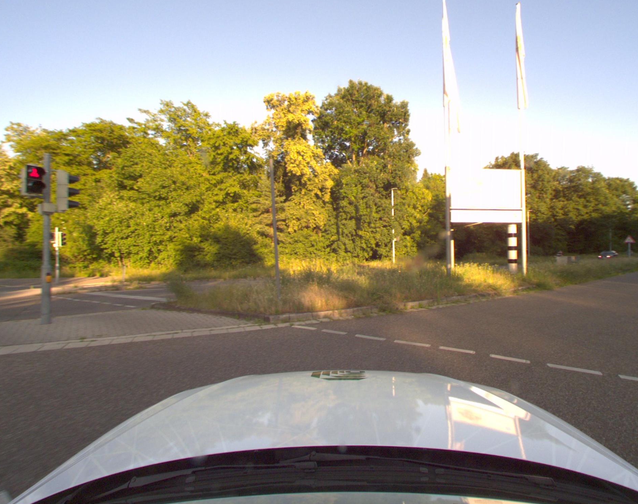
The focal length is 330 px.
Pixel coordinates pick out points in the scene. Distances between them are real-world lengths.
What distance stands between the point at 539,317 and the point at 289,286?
18.9 ft

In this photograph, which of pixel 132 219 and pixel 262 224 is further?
pixel 262 224

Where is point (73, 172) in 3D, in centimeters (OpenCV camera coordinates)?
(-2337, -754, 3245)

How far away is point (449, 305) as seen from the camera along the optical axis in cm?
859

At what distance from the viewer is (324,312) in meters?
7.26

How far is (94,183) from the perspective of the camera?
2807 centimetres

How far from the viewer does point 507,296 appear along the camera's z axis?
9888mm

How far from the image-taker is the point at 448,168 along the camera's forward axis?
12.5 metres

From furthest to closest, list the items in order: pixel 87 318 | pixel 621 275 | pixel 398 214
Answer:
1. pixel 398 214
2. pixel 621 275
3. pixel 87 318

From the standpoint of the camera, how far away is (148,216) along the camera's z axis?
2673 centimetres

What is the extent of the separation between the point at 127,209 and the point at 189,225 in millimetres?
4844

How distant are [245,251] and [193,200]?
6.60 metres

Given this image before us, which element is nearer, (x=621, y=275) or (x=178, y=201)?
(x=621, y=275)

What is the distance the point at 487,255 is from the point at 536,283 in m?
41.5

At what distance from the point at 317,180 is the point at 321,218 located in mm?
4034

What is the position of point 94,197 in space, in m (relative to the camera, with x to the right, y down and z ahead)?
(-18.57, -4.45, 28.16)

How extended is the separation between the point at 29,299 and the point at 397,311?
13.2 m

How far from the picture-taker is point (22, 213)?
39.3m

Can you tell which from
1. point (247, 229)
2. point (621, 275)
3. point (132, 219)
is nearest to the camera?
point (621, 275)

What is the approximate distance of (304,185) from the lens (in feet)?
113

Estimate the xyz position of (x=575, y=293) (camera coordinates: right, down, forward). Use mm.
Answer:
(8528, 1360, 10563)

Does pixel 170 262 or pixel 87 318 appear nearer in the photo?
pixel 87 318

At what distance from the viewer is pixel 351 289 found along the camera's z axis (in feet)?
26.2
